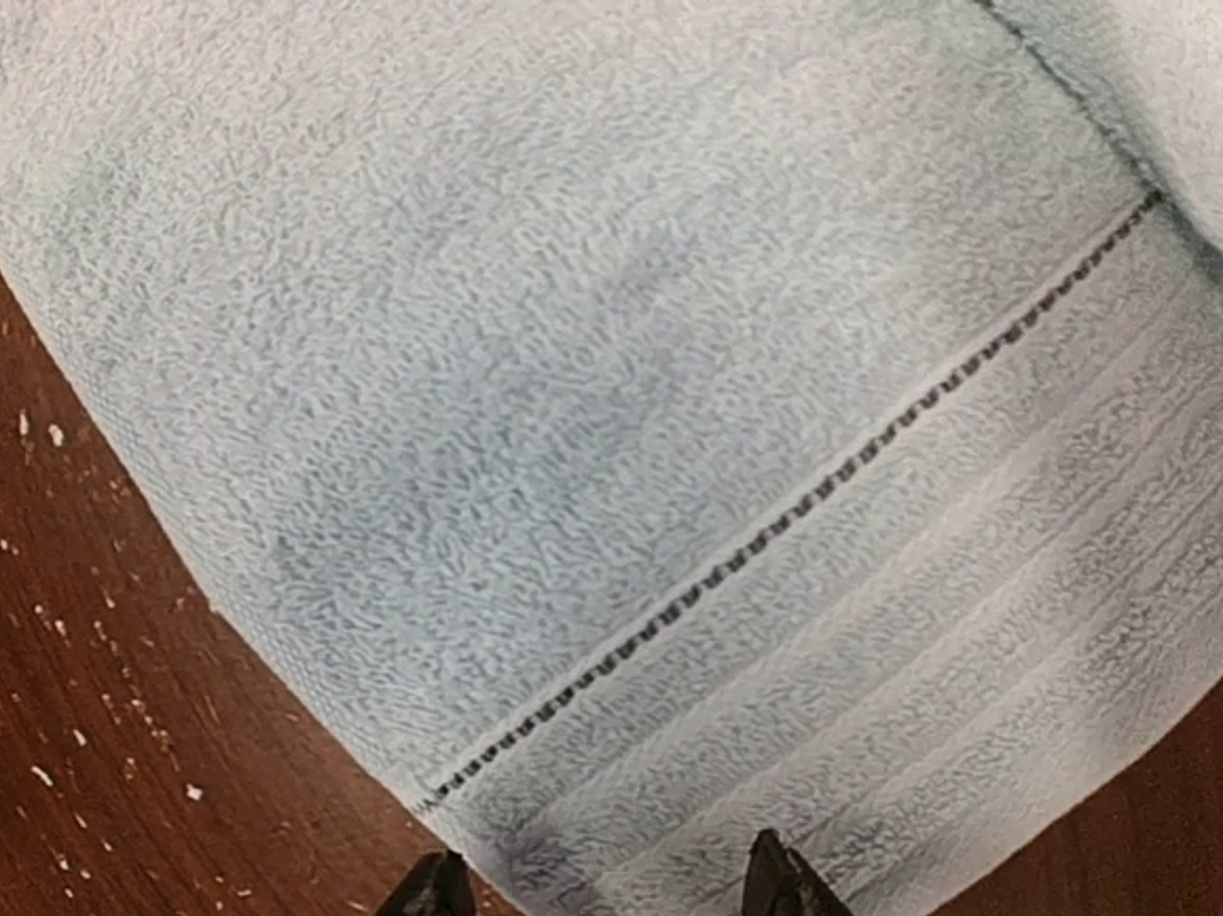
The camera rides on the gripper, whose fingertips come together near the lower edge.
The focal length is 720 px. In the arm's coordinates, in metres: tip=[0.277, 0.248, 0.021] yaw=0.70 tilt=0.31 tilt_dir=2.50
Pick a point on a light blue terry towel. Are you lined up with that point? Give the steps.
Light blue terry towel: at (703, 422)
Where the gripper would land: (614, 848)
Offset right in the picture ~ 0.012 m
Offset up in the picture ~ 0.064 m
Picture right, in the arm's axes = (cos(yaw), sin(yaw)) = (cos(0.70), sin(0.70)) = (0.765, 0.644)
Picture up, in the arm's axes = (-sin(yaw), cos(yaw)) = (-0.644, 0.765)
Move = offset right * picture right + offset up * picture up = 0.012 * (0.765, 0.644) + 0.064 * (-0.644, 0.765) = (-0.032, 0.057) m
Goal = tip + move = (0.277, 0.248) + (-0.032, 0.057) = (0.245, 0.305) m
Distance to move = sqrt((-0.032)**2 + 0.057**2) = 0.065 m
Lined up (within 0.02 m)? 0.065 >= 0.02, so no
